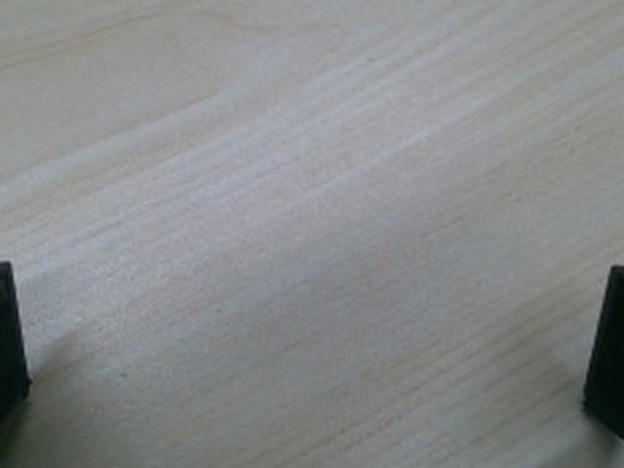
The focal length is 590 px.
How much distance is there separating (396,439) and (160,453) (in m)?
0.040

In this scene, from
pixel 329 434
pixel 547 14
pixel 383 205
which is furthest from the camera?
pixel 547 14

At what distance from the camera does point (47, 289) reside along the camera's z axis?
4.07 inches

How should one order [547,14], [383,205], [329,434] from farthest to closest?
[547,14] → [383,205] → [329,434]

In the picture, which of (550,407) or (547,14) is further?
(547,14)

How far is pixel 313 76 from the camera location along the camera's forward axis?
13.1 centimetres

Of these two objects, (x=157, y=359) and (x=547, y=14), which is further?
(x=547, y=14)

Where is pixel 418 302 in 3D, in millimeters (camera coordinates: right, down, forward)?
(19, 13, 110)

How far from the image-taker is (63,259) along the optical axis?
4.18 inches

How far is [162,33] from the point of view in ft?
0.436

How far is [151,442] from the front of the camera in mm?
94

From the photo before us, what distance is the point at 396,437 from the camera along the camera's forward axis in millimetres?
98

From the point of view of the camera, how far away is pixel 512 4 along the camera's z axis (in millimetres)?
146

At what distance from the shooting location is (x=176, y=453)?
93 millimetres

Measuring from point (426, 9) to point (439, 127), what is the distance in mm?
34

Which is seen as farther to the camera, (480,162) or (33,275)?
(480,162)

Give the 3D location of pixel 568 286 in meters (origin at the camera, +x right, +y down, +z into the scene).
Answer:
(0.048, 0.010, 0.114)

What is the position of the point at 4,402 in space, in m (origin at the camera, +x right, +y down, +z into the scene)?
(-0.043, 0.023, 0.077)

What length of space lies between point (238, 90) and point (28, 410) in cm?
7.7

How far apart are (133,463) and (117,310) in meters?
0.027

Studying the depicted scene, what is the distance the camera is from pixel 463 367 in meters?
0.105

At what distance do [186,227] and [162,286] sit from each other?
0.042 ft

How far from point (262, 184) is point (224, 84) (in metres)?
0.026
